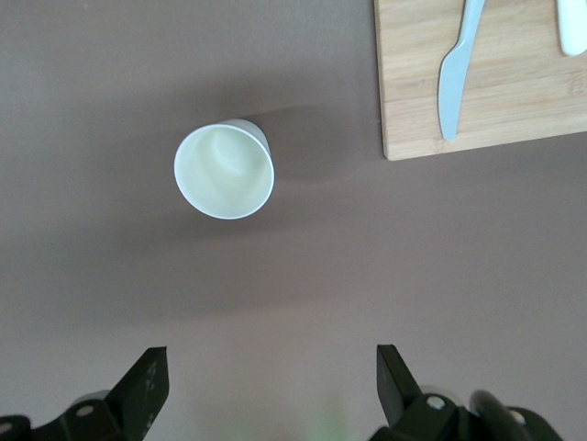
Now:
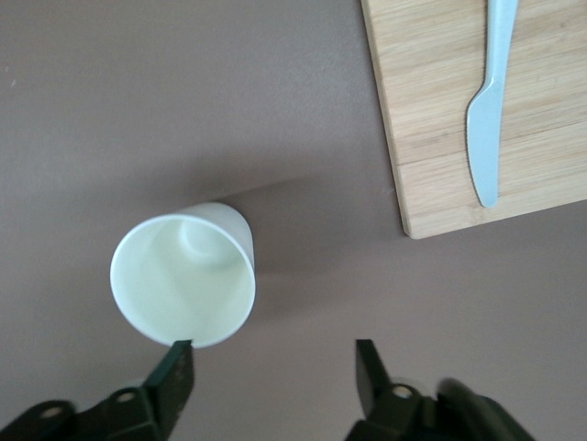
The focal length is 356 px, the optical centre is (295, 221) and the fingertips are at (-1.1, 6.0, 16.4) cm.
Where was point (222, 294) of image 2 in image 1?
[245, 188]
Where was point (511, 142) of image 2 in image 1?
[472, 91]
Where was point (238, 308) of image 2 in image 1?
[257, 196]
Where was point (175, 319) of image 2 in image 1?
[212, 200]
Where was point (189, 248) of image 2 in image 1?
[220, 155]
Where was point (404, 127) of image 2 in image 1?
[392, 72]
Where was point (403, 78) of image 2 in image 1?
[396, 32]
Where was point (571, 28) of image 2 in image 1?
[531, 3]
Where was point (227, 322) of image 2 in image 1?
[249, 206]
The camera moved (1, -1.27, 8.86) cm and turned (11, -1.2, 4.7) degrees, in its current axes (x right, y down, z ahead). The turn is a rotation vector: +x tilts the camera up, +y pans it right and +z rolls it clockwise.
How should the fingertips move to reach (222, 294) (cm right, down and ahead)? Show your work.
Match in image 1: (245, 188)
Lens distortion: small
Corrected for the turn = (245, 188) rotated by (-11, 1.2, -4.7) degrees = (253, 260)
Parallax in y = 260 − 294 = -34 px
Pixels from centre = 260 − 221 = 39 px
Depth = (focal length × move down − pixels from centre × move ahead) ÷ parallax = (356 × (-1.27) − 39 × 8.86) ÷ (-34) = (-452.12 − 345.54) ÷ (-34) = -797.66 ÷ (-34) = 23.5 cm
Right of the camera = (x − centre x) × depth ÷ focal length = (222 − 295) × 23.5 ÷ 356 = -4.8 cm
Down from the camera = (y − centre y) × depth ÷ focal length = (294 − 221) × 23.5 ÷ 356 = 4.8 cm
Offset = (right, down, depth) − fingertips = (-4.8, 4.8, 23.5) − (-1.1, 6.0, 16.4) = (-3.7, -1.2, 7.1) cm
Is that point where the fingertips would close? no
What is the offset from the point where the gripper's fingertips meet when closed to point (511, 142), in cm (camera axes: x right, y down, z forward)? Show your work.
Match in image 1: (472, 91)
Lens distortion: small
Corrected for the turn = (472, 91) rotated by (-11, 1.2, -4.7) degrees = (464, 150)
Parallax in x = 464 − 511 = -47 px
Pixels from centre = 464 − 295 = 169 px
Depth = (focal length × move right − pixels from centre × move ahead) ÷ parallax = (356 × 1 − 169 × 8.86) ÷ (-47) = (356 − 1497.34) ÷ (-47) = -1141.34 ÷ (-47) = 24.3 cm
Right of the camera ≈ 14.9 cm
Down from the camera ≈ -5.5 cm
Offset = (right, down, depth) − fingertips = (14.9, -5.5, 24.3) − (-1.1, 6.0, 16.4) = (16.0, -11.5, 7.9) cm
Is that point where the fingertips would close? no
